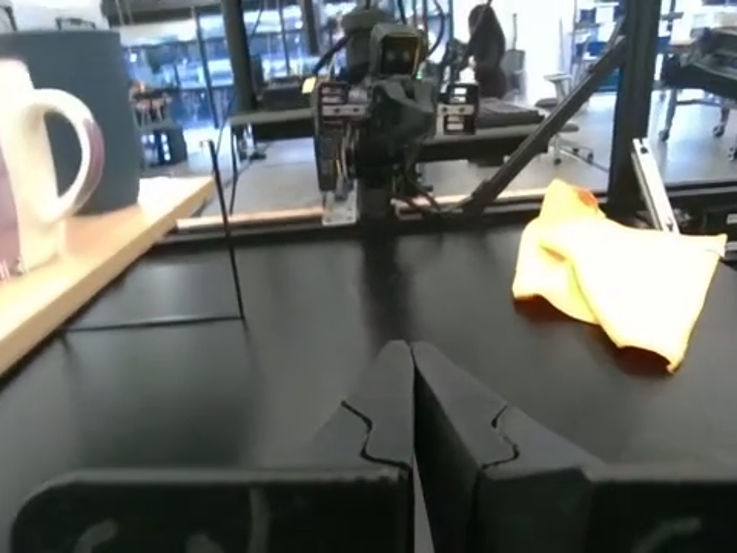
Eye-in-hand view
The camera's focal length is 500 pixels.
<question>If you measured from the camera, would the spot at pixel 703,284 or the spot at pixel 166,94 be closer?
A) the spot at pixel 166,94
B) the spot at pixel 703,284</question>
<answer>B)</answer>
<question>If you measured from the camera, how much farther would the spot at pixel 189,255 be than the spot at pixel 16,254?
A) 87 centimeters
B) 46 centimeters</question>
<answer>B)</answer>
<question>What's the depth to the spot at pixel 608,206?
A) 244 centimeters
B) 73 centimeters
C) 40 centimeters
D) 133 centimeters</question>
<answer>B)</answer>
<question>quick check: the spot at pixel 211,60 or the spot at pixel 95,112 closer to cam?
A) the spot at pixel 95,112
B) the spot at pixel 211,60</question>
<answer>A)</answer>
